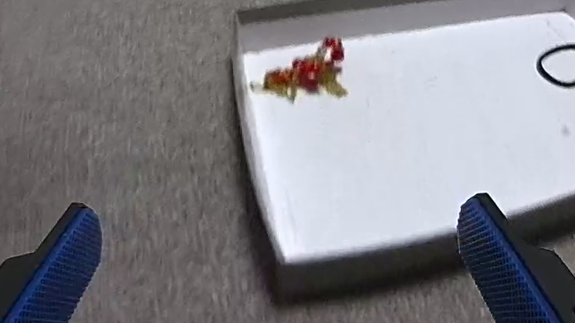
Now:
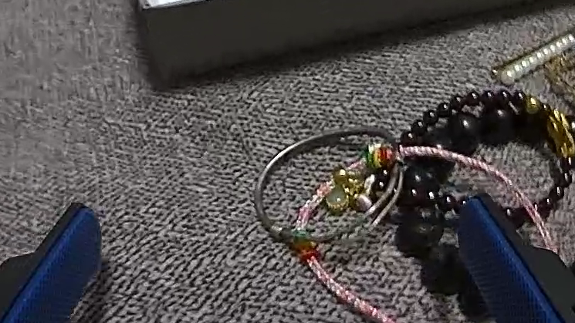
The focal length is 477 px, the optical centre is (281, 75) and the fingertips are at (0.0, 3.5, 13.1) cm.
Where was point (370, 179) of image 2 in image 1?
out of view
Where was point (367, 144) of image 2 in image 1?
out of view
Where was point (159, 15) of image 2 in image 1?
[294, 265]
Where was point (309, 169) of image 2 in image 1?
out of view
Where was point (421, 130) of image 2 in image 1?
out of view
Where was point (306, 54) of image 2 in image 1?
[404, 278]
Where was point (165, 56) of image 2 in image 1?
[289, 284]
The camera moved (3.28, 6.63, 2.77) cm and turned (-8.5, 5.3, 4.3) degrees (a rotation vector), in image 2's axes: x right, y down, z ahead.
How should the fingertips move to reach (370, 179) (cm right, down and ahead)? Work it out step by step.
Match in image 1: out of view, so can't triangulate
Estimated depth ~ 14.4 cm
Right of the camera = (x - centre x) * depth / focal length = (370 - 281) * 14.4 / 477 = 2.7 cm
Down from the camera = (y - centre y) * depth / focal length = (179 - 75) * 14.4 / 477 = 3.1 cm
From the fingertips = (right, down, depth) - fingertips = (2.7, 3.1, 14.4) - (0.0, 3.5, 13.1) = (2.7, -0.4, 1.3) cm
Would the fingertips close on that exact spot? maybe
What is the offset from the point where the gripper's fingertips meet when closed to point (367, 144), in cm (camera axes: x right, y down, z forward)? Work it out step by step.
Match in image 1: out of view, so can't triangulate
Estimated depth ~ 15.9 cm
Right of the camera = (x - centre x) * depth / focal length = (367 - 281) * 15.9 / 477 = 2.9 cm
Down from the camera = (y - centre y) * depth / focal length = (144 - 75) * 15.9 / 477 = 2.3 cm
From the fingertips = (right, down, depth) - fingertips = (2.9, 2.3, 15.9) - (0.0, 3.5, 13.1) = (2.9, -1.2, 2.8) cm
Would the fingertips close on that exact spot? no
